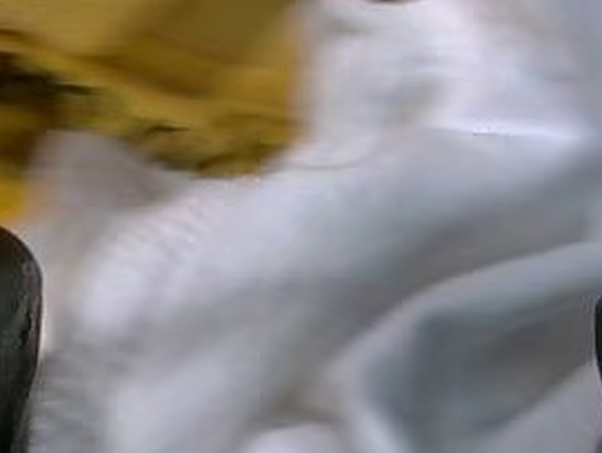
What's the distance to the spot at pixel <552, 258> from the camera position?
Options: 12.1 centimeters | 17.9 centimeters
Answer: 12.1 centimeters
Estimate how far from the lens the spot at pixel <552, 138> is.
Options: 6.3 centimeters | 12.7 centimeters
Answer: 12.7 centimeters
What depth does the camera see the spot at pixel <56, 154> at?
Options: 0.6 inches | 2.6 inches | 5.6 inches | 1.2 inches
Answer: 5.6 inches
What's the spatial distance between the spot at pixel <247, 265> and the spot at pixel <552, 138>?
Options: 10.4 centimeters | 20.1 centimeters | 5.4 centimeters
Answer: 5.4 centimeters
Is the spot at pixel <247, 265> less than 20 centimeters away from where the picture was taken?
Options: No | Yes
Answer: Yes
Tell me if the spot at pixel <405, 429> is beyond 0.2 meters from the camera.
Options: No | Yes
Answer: No
